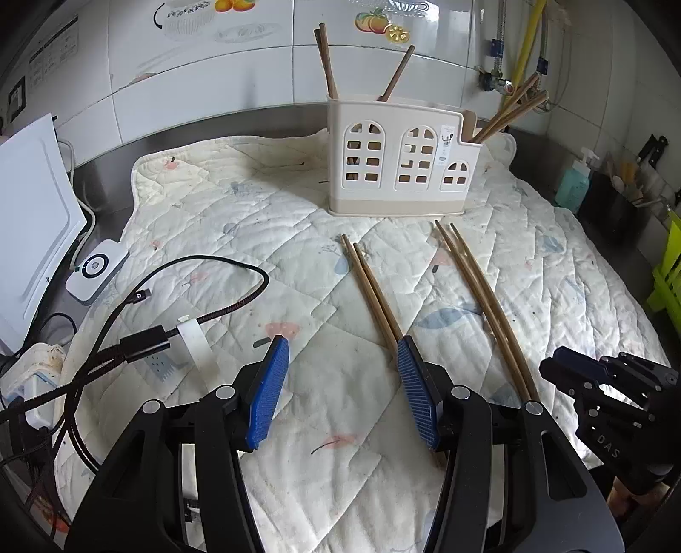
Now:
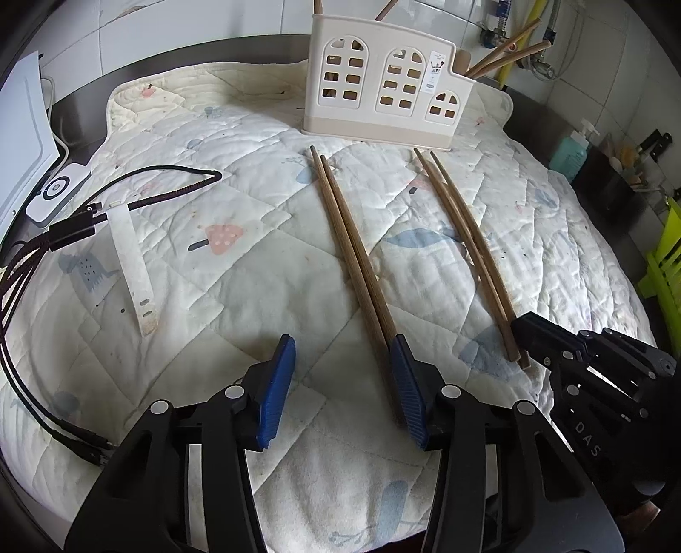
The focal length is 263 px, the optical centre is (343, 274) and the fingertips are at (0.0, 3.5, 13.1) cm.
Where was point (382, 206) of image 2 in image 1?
[410, 291]
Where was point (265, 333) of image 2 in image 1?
[331, 414]
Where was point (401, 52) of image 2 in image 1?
[414, 131]
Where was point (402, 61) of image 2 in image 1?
[415, 139]
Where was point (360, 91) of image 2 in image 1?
[380, 172]
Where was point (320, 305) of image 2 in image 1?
[371, 388]
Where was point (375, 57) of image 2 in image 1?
[391, 138]
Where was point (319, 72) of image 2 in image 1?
[341, 158]
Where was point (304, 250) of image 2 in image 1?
[353, 342]
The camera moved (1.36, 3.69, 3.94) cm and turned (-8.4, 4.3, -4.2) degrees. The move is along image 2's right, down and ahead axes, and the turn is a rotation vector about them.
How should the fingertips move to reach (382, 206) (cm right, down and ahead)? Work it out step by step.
Same point in image 1: (410, 291)
Lens distortion: small
Corrected for the turn = (410, 291) rotated by (8.4, -4.3, 4.2) degrees = (389, 257)
Parallax in y = 257 - 206 = 51 px
Pixels from centre = 257 - 274 = -17 px
Depth = (focal length * move down - pixels from centre * move ahead) / parallax = (263 * 3.69 - (-17) * 3.94) / 51 = (970.47 - (-66.98)) / 51 = 1037.45 / 51 = 20.3 cm
Right of the camera = (x - centre x) * depth / focal length = (382 - 343) * 20.3 / 263 = 3.0 cm
Down from the camera = (y - centre y) * depth / focal length = (206 - 274) * 20.3 / 263 = -5.2 cm
From the fingertips = (right, down, depth) - fingertips = (3.0, -5.2, 20.3) - (0.0, 3.5, 13.1) = (3.0, -8.7, 7.2) cm
Between the fingers? no
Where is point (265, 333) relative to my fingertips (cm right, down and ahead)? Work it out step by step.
Same point in image 1: (331, 414)
Lens distortion: large, but it has little effect on this depth
Corrected for the turn = (331, 414) rotated by (8.4, -4.3, 4.2) degrees = (304, 367)
Parallax in x = 304 - 265 = 39 px
Pixels from centre = 304 - 343 = -39 px
Depth = (focal length * move right - pixels from centre * move ahead) / parallax = (263 * 1.36 - (-39) * 3.94) / 39 = (357.68 - (-153.66)) / 39 = 511.34 / 39 = 13.1 cm
Right of the camera ~ -4.1 cm
Down from the camera ~ 3.1 cm
From the fingertips = (right, down, depth) - fingertips = (-4.1, 3.1, 13.1) - (0.0, 3.5, 13.1) = (-4.1, -0.4, 0.0) cm
Between the fingers? maybe
